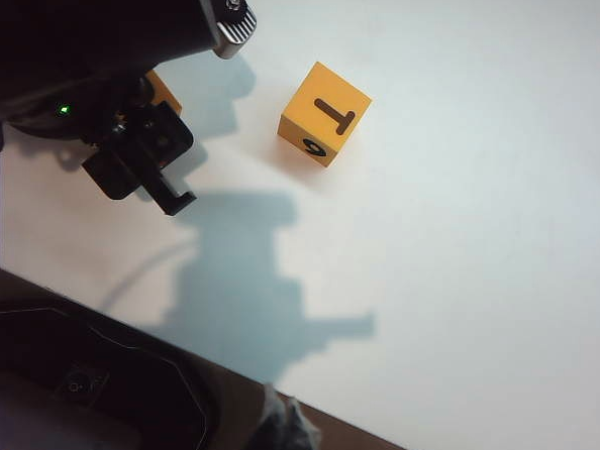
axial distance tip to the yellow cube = 28.0 centimetres
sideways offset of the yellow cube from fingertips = right: 0.3 centimetres
